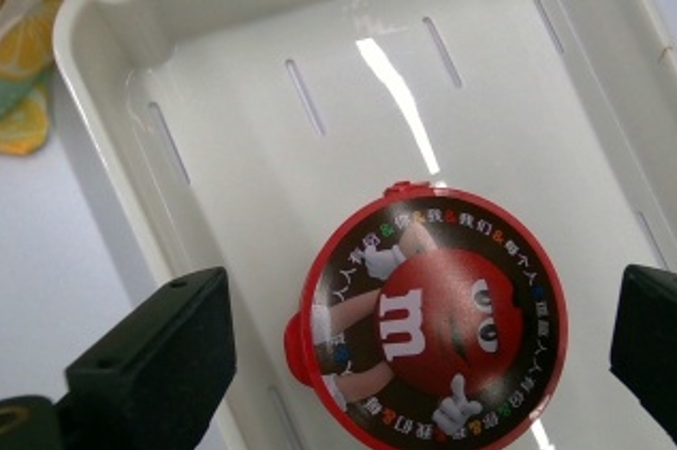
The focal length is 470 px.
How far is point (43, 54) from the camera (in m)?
0.158
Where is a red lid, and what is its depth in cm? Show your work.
Location: (428, 329)
Endpoints: (327, 241), (539, 410)
Size in pixels = √((539 − 327)² + (410 − 241)²) = 271 px
Actual size ≈ 6.3 cm
Depth = focal length × actual size ÷ size in pixels = 470 × 6.3 ÷ 271 = 10.9 cm
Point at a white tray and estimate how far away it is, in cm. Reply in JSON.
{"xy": [255, 131], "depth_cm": 18.0}
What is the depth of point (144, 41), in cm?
16.3
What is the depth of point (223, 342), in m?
0.090
